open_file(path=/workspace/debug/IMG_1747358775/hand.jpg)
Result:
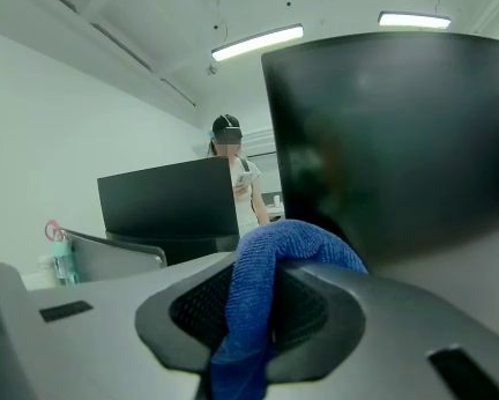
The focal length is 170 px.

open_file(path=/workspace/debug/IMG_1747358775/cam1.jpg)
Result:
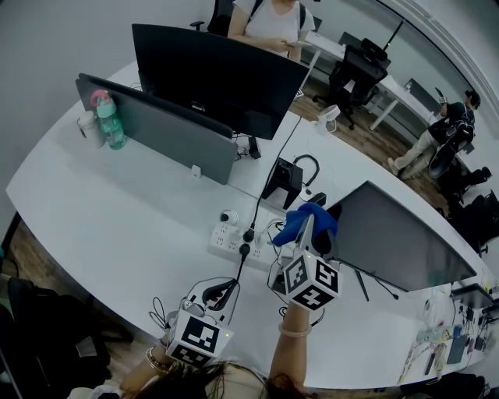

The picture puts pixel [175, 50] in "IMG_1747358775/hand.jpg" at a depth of 2.0 metres.
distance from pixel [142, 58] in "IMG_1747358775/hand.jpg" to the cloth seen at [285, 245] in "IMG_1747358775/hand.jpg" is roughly 3.3 metres
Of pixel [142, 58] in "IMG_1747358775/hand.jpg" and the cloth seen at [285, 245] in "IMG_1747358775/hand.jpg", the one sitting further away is pixel [142, 58] in "IMG_1747358775/hand.jpg".
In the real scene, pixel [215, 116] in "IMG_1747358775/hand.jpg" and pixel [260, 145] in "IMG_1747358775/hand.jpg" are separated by 1.1 metres, point to point.
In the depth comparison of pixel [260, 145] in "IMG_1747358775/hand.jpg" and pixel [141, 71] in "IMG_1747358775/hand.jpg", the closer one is pixel [141, 71] in "IMG_1747358775/hand.jpg".
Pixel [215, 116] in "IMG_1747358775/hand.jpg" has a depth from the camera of 3.2 metres.
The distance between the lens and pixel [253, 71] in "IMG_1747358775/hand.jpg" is 2.6 metres.
